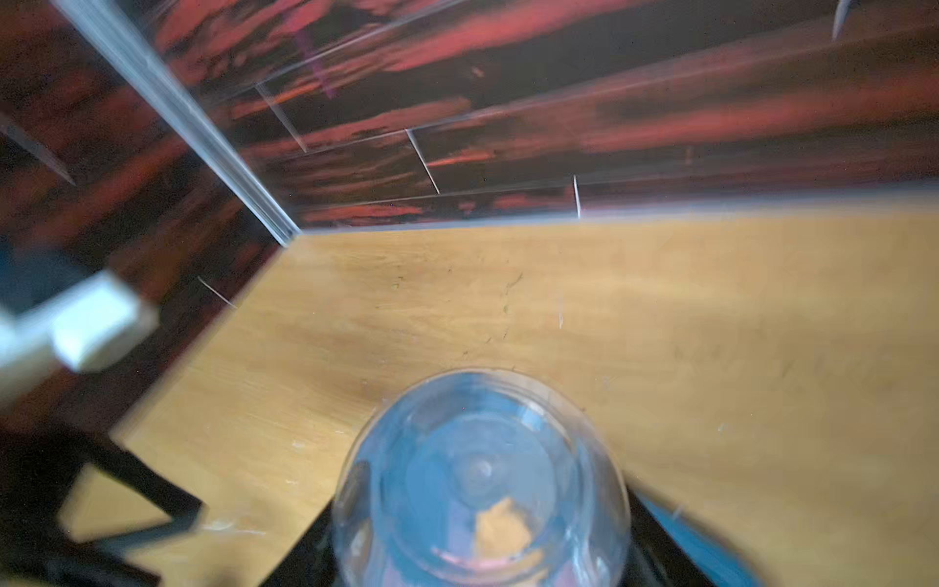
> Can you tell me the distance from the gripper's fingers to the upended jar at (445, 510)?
2.3 cm
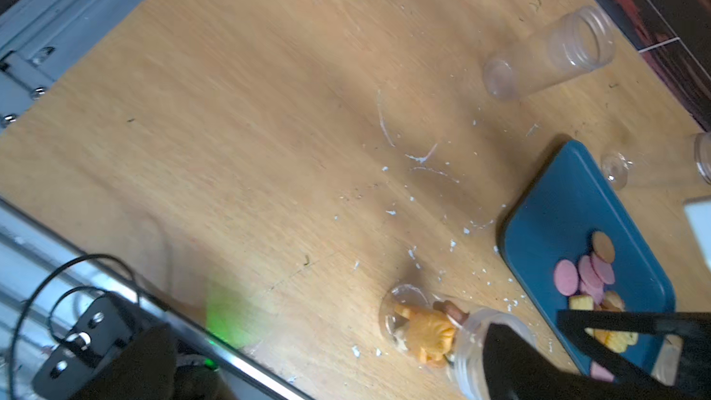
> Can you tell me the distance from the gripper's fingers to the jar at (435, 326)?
21.0 cm
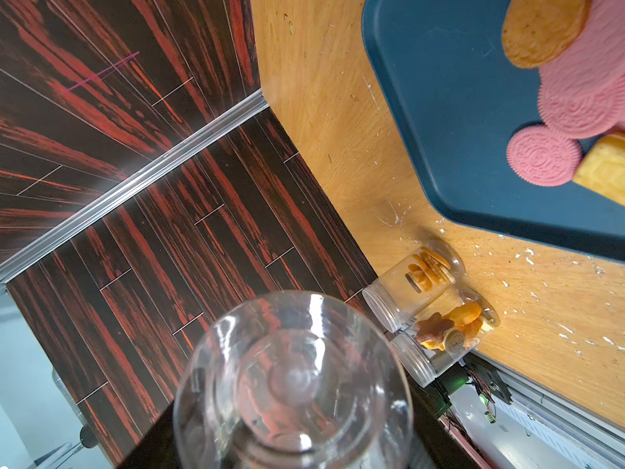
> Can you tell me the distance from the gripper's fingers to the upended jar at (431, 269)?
32.4 cm
